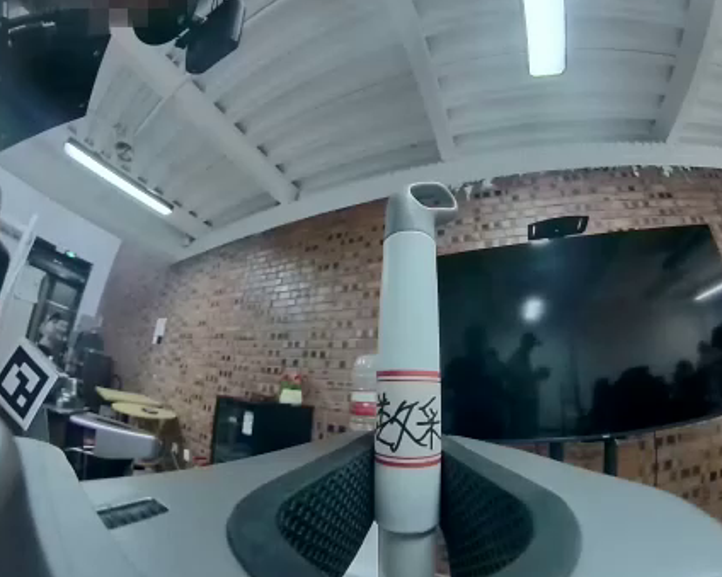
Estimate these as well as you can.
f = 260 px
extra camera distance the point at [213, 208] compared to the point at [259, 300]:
0.81 meters.
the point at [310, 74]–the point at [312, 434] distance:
2.35 meters.
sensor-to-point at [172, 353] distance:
2.58 meters.
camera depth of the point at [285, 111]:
1.79 meters.
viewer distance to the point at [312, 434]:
1.45 meters.
